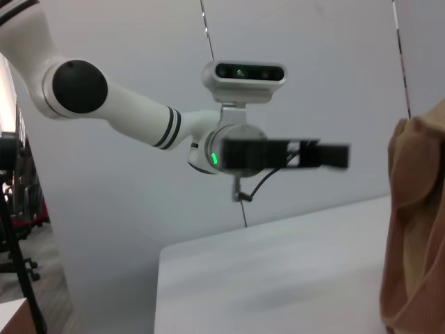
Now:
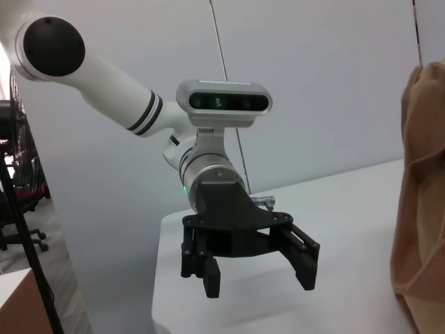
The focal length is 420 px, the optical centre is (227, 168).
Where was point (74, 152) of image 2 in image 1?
[77, 184]
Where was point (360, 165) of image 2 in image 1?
[353, 200]
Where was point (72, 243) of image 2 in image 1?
[71, 275]
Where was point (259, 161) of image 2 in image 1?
[256, 195]
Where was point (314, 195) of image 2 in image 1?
[309, 229]
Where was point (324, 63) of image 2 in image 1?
[317, 103]
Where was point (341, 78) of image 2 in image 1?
[334, 117]
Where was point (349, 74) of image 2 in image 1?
[341, 114]
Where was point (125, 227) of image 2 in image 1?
[124, 259]
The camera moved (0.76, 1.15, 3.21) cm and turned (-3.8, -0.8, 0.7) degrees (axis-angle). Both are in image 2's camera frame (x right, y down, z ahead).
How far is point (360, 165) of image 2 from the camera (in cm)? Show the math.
Match in image 1: (353, 200)
Lens distortion: small
Without the rotation = (353, 200) rotated by (3.8, 0.8, -0.7) degrees = (359, 171)
Disparity in y = 171 − 165 = 6 px, too small to triangulate
Depth by eye ≈ 89.6 cm
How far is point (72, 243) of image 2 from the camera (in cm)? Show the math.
Match in image 1: (71, 275)
Lens distortion: small
Without the rotation = (71, 275) rotated by (3.8, 0.8, -0.7) degrees = (81, 247)
Disparity in x = 81 − 72 = 9 px, too small to triangulate
Depth by eye ≈ 86.2 cm
